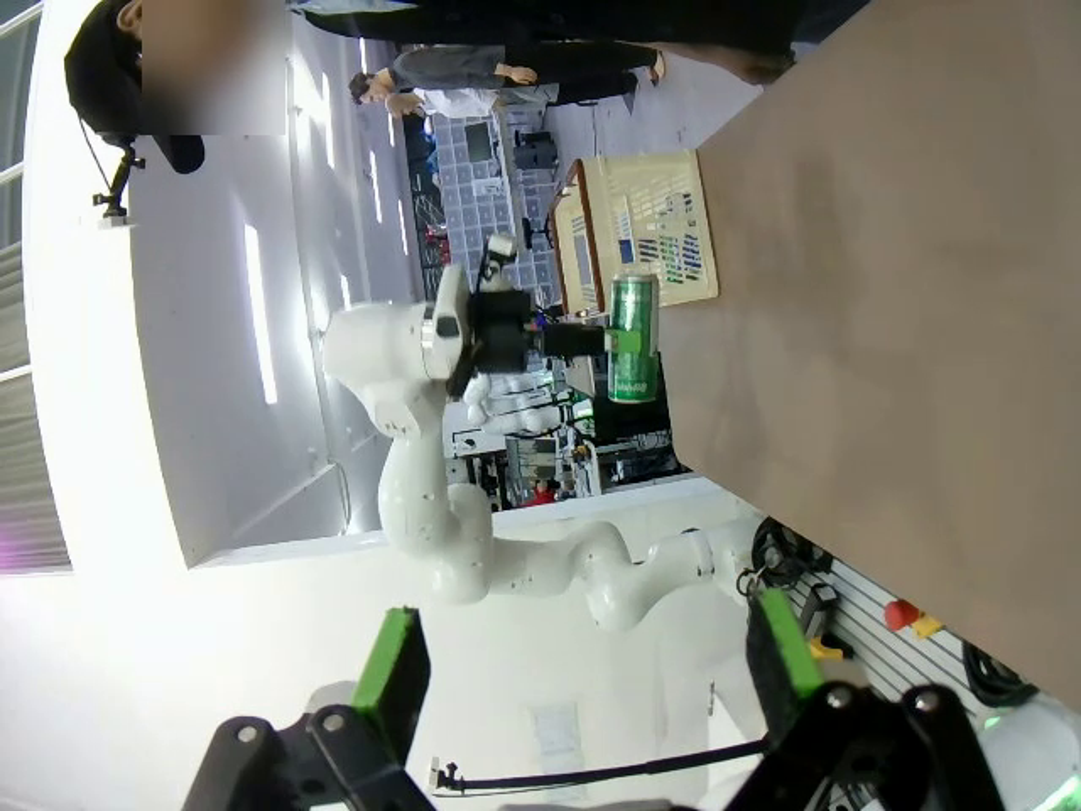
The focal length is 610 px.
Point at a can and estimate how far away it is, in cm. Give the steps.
Pixel: (635, 291)
Edge pixels: (632, 403), (635, 274)
Size in pixels = sqrt((635 - 632)^2 + (403 - 274)^2) = 129 px
Physical size: about 13.3 cm
Depth = focal length * physical size / size in pixels = 610 * 13.3 / 129 = 62.9 cm
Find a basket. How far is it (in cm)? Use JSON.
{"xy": [629, 215], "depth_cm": 90.7}
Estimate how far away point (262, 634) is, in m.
2.051
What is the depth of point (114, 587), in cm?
203.5
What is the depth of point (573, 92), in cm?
347.6
